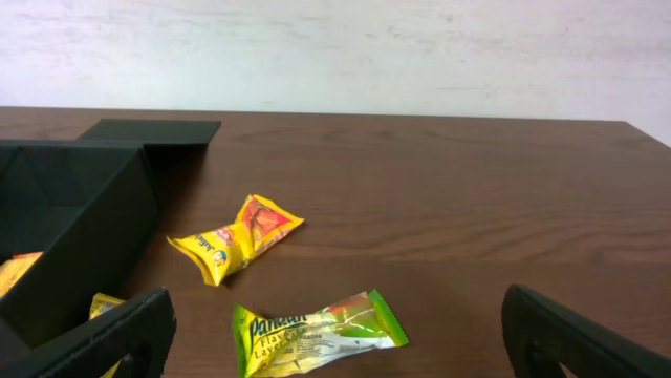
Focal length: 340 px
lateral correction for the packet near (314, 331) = Left
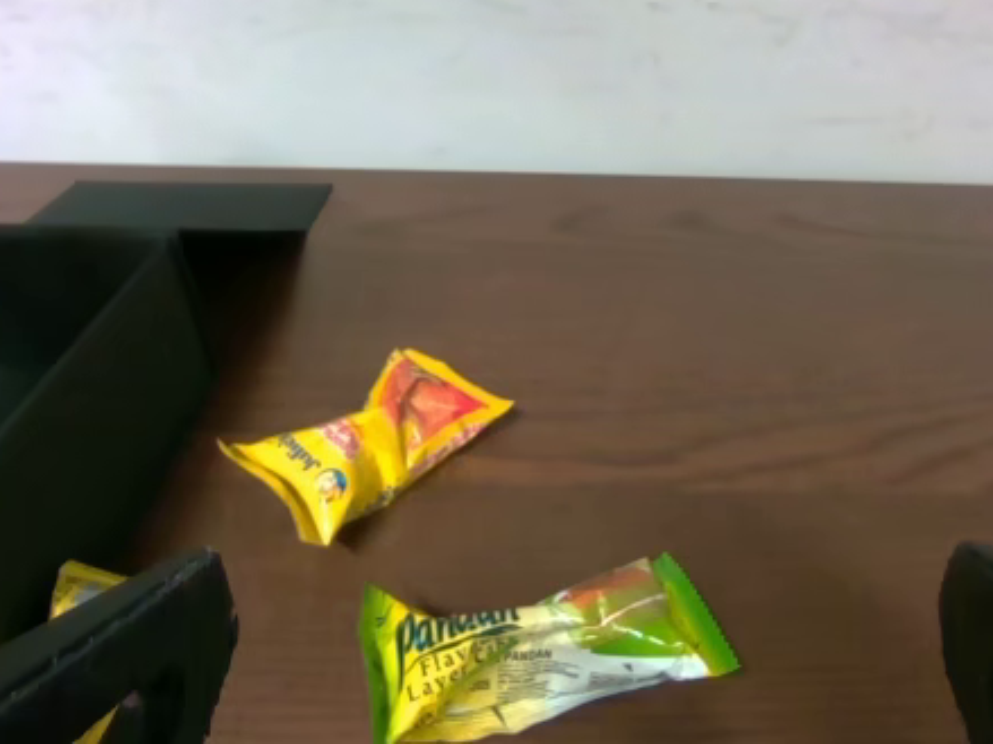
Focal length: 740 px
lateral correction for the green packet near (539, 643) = Left
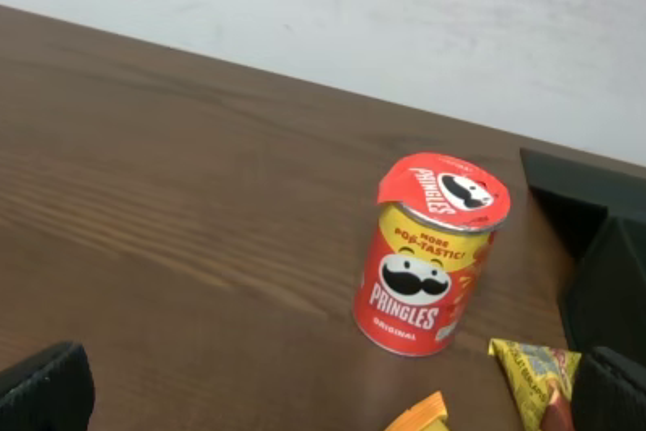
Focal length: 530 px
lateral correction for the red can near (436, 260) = Right
